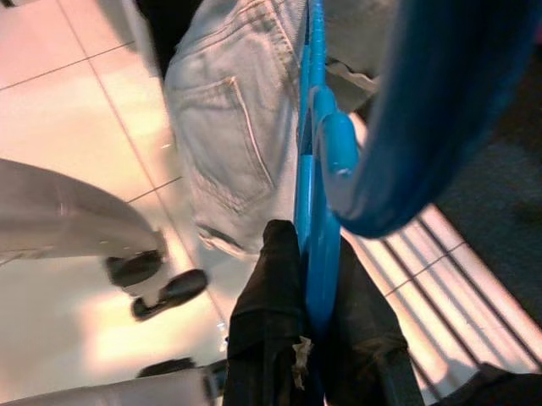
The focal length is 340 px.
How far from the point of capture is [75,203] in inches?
14.25

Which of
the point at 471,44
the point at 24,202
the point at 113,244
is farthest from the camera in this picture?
the point at 113,244

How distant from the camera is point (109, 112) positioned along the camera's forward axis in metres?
1.01

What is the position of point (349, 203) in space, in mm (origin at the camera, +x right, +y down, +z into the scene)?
(16, 1, 72)

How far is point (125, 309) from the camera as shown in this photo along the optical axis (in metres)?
0.77

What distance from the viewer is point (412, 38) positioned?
0.07 m

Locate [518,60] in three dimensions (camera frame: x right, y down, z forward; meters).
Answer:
(0.046, -0.026, 0.064)

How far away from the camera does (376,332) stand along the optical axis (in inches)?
2.40

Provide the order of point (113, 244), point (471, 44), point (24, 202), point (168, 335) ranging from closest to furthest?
point (471, 44), point (24, 202), point (113, 244), point (168, 335)

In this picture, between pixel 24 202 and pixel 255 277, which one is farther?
pixel 24 202

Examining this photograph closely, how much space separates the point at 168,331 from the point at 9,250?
1.666ft

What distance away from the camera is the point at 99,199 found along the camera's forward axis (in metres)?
0.41

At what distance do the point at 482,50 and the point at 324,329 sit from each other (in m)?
0.06

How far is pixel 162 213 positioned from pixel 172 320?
10.67 inches

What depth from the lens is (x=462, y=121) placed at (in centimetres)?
6.5

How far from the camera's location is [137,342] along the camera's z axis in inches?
29.40

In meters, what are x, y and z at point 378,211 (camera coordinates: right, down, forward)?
(0.022, 0.002, 0.071)

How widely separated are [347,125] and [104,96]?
112.2 cm

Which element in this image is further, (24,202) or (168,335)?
(168,335)

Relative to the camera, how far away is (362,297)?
0.07 metres

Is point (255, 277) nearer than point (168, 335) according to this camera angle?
Yes

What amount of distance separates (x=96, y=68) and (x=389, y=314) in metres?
1.24

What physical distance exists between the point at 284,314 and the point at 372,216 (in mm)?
27
